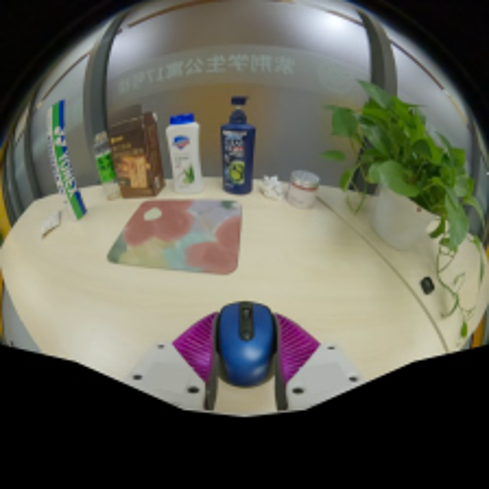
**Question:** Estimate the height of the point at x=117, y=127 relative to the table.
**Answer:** approximately 0.212 meters

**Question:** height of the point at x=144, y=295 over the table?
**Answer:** approximately 0.000 meters

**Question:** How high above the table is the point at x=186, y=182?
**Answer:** approximately 0.037 meters

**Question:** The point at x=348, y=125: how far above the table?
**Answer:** approximately 0.216 meters

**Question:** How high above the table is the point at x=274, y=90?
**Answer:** approximately 0.269 meters

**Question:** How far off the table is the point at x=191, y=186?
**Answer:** approximately 0.027 meters

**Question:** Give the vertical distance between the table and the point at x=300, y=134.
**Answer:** approximately 0.133 meters

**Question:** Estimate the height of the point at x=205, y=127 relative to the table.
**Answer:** approximately 0.140 meters

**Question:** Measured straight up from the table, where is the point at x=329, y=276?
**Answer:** approximately 0.000 meters

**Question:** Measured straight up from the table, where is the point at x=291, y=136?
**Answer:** approximately 0.122 meters

